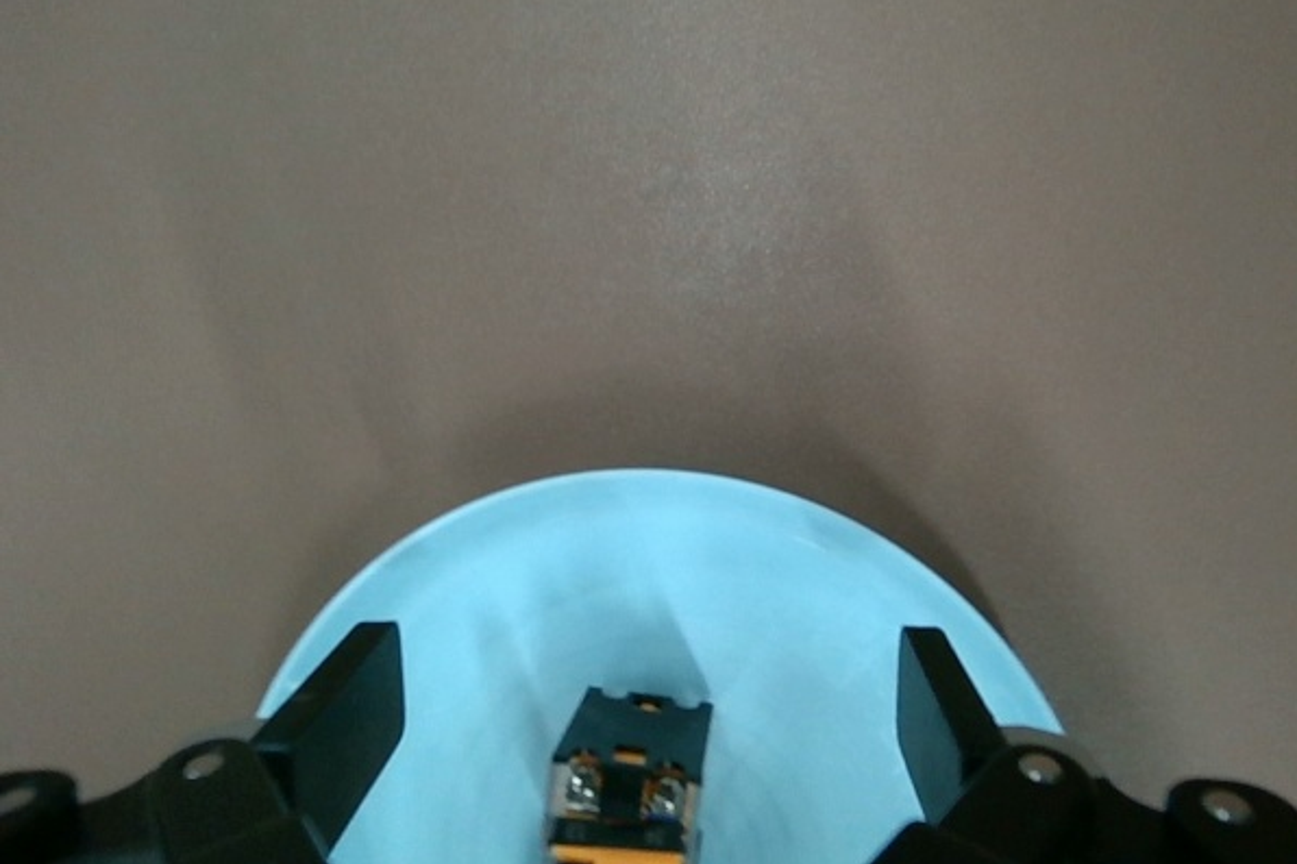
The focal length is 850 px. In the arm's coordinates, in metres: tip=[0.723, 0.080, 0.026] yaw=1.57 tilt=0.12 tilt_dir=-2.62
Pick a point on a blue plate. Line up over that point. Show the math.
Blue plate: at (653, 562)
Going straight down, the gripper lands at: (663, 634)
Offset right in the image ~ -0.002 m
Offset up in the image ~ 0.016 m
Image right, in the arm's axes = (cos(yaw), sin(yaw)) = (cos(1.57), sin(1.57)) = (0.001, 1.000)
Image up, in the arm's axes = (-sin(yaw), cos(yaw)) = (-1.000, 0.001)
Move = offset right * image right + offset up * image up = -0.002 * (0.001, 1.000) + 0.016 * (-1.000, 0.001) = (-0.016, -0.002) m
Goal = tip + move = (0.723, 0.080) + (-0.016, -0.002) = (0.707, 0.078) m
Length of the move = sqrt((-0.016)**2 + (-0.002)**2) = 0.016 m
Lined up to begin with (within 0.02 m)? 0.016 < 0.02, so yes
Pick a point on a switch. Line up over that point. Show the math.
Switch: at (634, 773)
Going straight down, the gripper lands at: (663, 634)
Offset right in the image ~ -0.003 m
Offset up in the image ~ -0.019 m
Image right, in the arm's axes = (cos(yaw), sin(yaw)) = (cos(1.57), sin(1.57)) = (0.001, 1.000)
Image up, in the arm's axes = (-sin(yaw), cos(yaw)) = (-1.000, 0.001)
Move = offset right * image right + offset up * image up = -0.003 * (0.001, 1.000) + (-0.019) * (-1.000, 0.001) = (0.019, -0.003) m
Goal = tip + move = (0.723, 0.080) + (0.019, -0.003) = (0.742, 0.077) m
Length of the move = sqrt(0.019**2 + (-0.003)**2) = 0.019 m
Lined up to begin with (within 0.02 m)? 0.019 < 0.02, so yes
